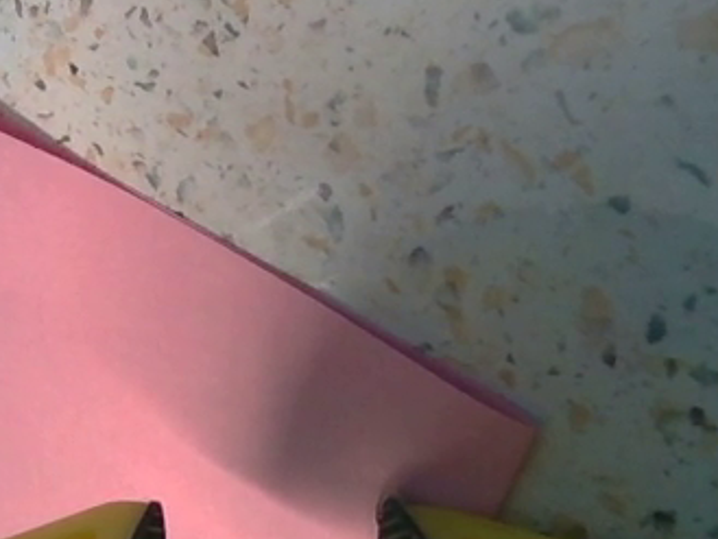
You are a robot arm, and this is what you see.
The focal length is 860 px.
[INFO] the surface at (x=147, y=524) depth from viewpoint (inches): 3.4
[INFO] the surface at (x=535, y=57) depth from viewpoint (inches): 2.9
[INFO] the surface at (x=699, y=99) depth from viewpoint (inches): 2.7
